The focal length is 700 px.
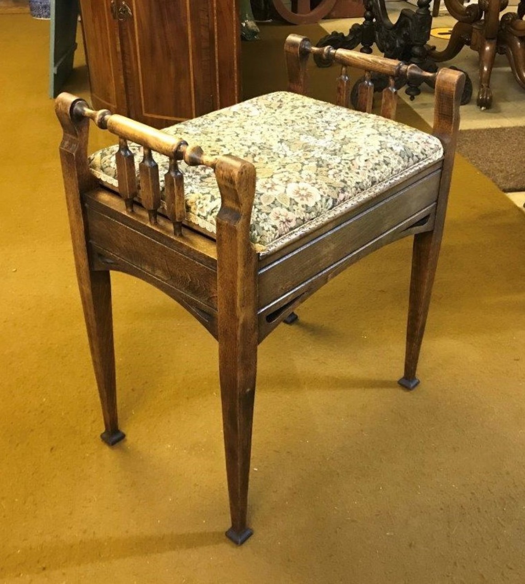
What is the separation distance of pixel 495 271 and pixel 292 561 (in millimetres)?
1056

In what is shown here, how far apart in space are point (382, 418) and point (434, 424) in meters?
0.10

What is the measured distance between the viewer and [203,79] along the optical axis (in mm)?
2475

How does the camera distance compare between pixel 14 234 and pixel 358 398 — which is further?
pixel 14 234

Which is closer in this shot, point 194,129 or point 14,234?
point 194,129

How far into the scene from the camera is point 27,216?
212cm

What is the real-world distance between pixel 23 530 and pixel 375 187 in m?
0.80

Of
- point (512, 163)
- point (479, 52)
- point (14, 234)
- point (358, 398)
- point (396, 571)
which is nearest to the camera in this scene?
point (396, 571)

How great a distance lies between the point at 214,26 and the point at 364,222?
1556mm

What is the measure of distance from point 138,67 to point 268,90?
33.5 inches

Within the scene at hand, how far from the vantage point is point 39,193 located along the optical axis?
2.26 m

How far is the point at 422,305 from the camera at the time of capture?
1360 mm

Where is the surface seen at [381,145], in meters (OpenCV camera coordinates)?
(0.19, -0.23, 1.09)

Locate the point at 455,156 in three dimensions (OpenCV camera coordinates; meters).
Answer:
(0.70, -0.49, 2.51)

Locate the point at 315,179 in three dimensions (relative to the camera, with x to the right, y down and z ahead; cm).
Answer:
(7, -16, 98)

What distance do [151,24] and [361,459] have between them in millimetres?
1759

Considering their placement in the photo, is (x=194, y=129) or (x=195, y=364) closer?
(x=194, y=129)

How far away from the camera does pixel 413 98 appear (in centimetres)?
309

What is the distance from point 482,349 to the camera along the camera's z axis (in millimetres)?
1581

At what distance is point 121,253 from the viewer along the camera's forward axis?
41.8 inches

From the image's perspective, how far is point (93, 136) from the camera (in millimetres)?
2723

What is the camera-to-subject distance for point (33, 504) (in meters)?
1.21

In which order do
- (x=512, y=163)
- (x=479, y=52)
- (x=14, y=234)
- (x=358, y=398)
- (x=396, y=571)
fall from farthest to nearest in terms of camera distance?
(x=479, y=52)
(x=512, y=163)
(x=14, y=234)
(x=358, y=398)
(x=396, y=571)
